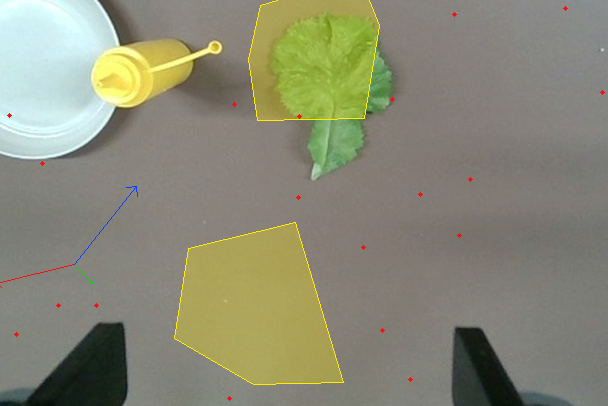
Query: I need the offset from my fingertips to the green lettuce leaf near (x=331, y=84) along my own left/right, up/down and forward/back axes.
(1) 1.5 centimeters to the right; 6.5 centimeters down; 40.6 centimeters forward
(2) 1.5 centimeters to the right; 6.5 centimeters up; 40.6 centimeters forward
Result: (2) 1.5 centimeters to the right; 6.5 centimeters up; 40.6 centimeters forward
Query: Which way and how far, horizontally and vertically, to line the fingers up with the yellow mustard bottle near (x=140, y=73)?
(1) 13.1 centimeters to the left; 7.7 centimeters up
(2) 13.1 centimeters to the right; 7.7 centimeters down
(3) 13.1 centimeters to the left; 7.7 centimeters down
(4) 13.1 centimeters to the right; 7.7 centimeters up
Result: (1) 13.1 centimeters to the left; 7.7 centimeters up
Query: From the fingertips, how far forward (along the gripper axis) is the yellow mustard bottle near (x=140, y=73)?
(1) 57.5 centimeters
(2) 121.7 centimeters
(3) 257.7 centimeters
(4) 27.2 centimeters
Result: (4) 27.2 centimeters
